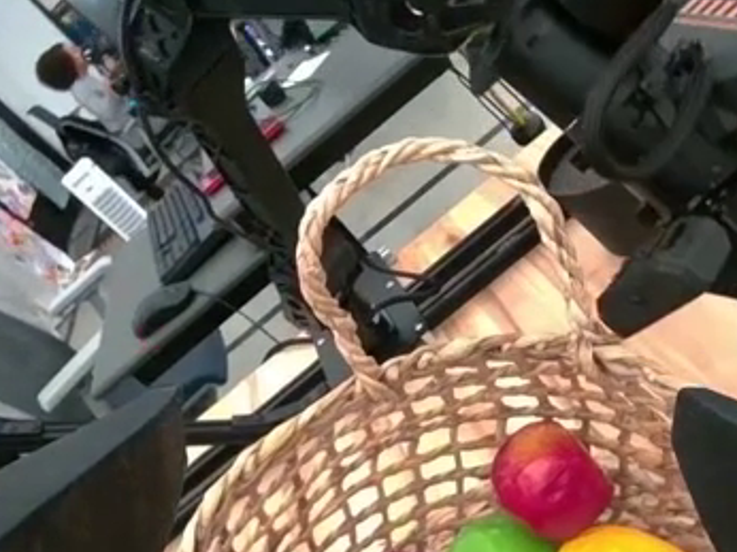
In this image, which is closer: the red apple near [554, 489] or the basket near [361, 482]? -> red apple
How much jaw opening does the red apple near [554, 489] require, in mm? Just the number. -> 62
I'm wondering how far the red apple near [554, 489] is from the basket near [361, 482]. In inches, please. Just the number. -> 4.8
